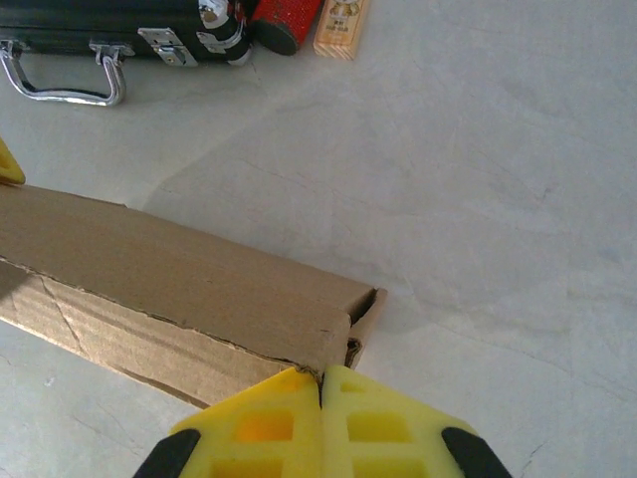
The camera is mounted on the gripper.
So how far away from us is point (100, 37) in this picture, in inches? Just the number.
11.0
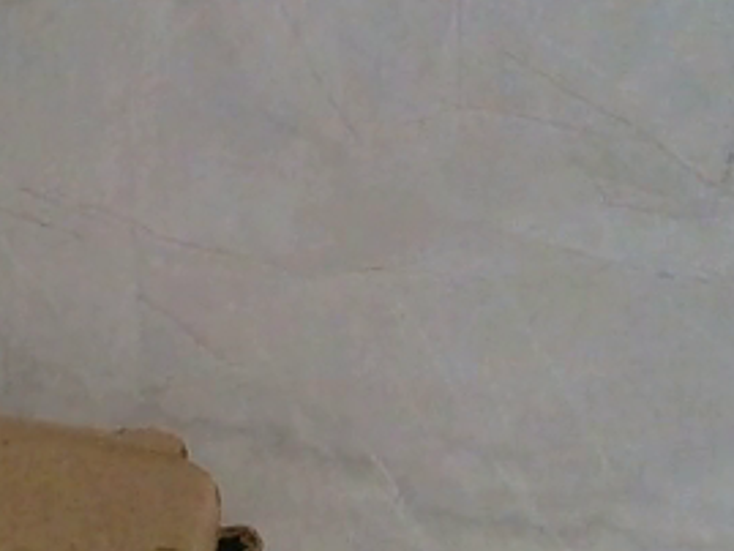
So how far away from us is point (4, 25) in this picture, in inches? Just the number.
10.3
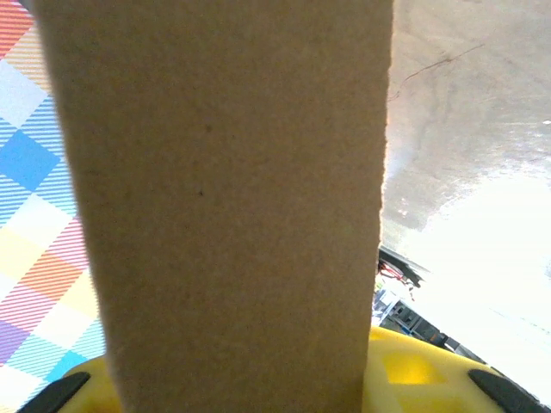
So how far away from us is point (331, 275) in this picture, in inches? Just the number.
2.4
